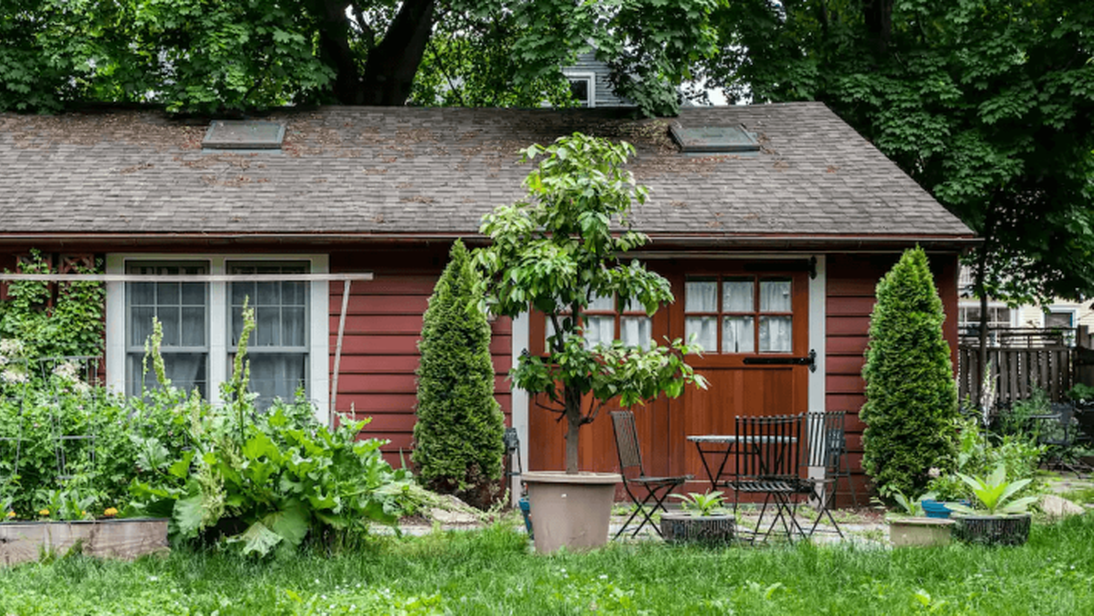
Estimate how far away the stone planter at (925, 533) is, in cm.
667.2
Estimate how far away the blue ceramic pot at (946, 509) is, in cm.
716.8
